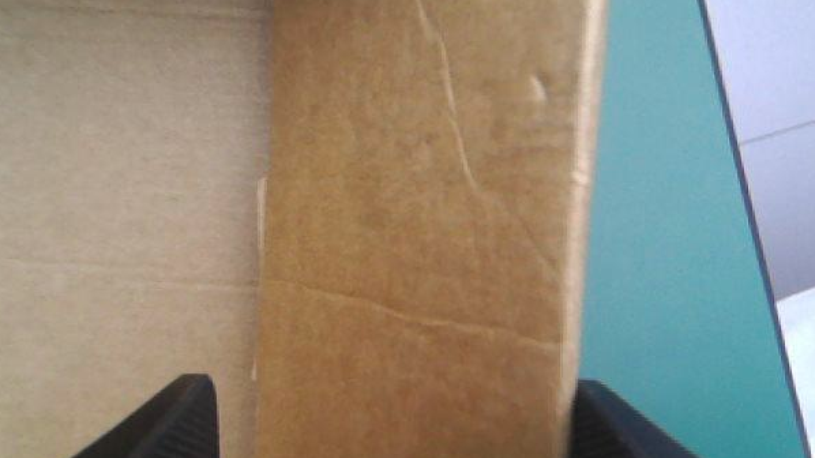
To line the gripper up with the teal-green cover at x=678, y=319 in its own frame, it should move 9.4 centimeters right and 2.6 centimeters down.
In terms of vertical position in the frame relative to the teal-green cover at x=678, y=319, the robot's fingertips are further down.
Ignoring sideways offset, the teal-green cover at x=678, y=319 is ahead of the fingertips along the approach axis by 9.3 centimeters.
